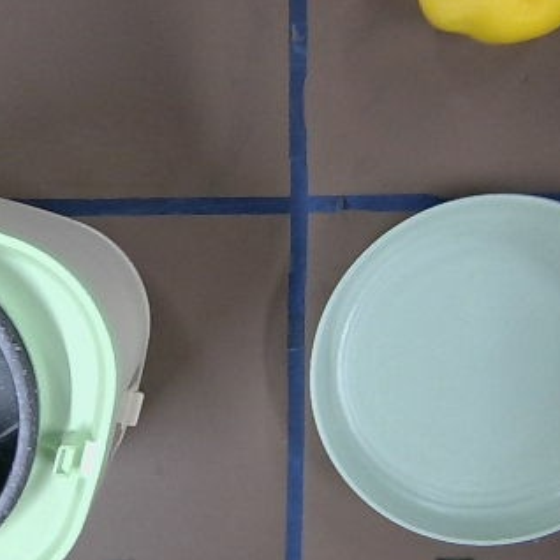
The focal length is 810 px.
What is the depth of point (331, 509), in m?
0.501
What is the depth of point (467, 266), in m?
0.461
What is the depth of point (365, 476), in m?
0.477
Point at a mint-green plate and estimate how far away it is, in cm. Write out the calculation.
Position in the image: (492, 367)
Edges: (493, 196), (493, 543)
Span in the image = 543 - 196 = 347 px
Real span: about 20.3 cm
Distance from the camera = focal length * real span / span in the image = 810 * 20.3 / 347 = 47.4 cm
